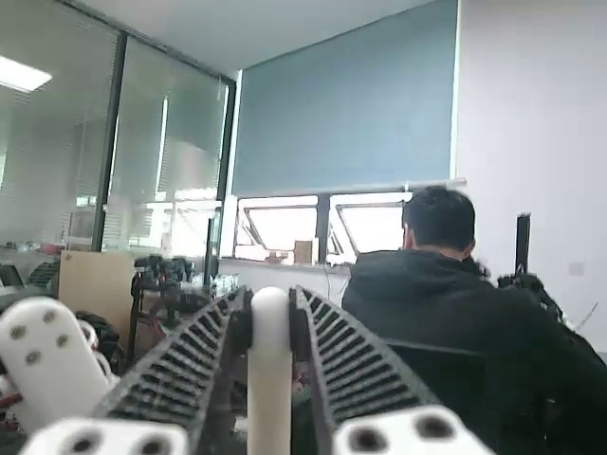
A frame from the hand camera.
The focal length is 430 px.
additional distance the point at (357, 101) beyond the point at (486, 188):
0.59 metres.
3D distance between the point at (486, 188) and the point at (146, 40):
2.62 metres.
nearer to lens (the point at (473, 154) / the point at (179, 87)):
The point at (473, 154).
camera depth of the point at (120, 38):
3.13 metres.
the point at (23, 15) distance from viewpoint:
2.69 metres.
the point at (146, 40) distance from lens:
3.24 metres.
the point at (179, 87)–the point at (357, 101) distance:
1.48 metres.
